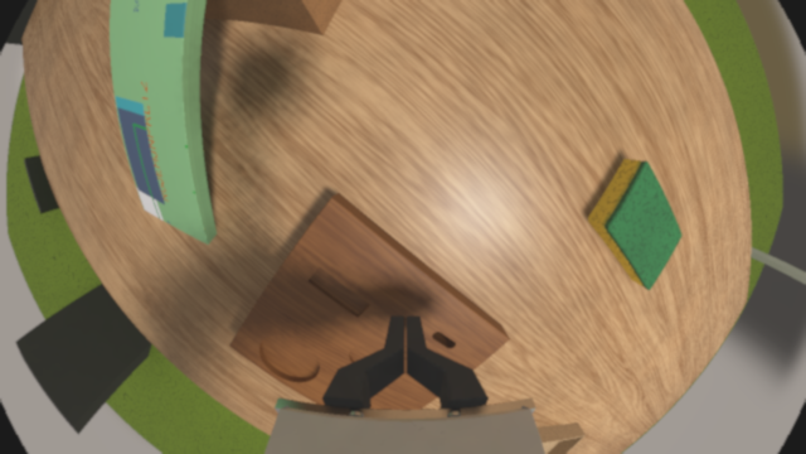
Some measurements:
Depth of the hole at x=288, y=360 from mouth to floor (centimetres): 0.6
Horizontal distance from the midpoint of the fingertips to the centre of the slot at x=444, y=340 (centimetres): 3.8
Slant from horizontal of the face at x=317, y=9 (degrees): 90
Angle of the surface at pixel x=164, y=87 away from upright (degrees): 61
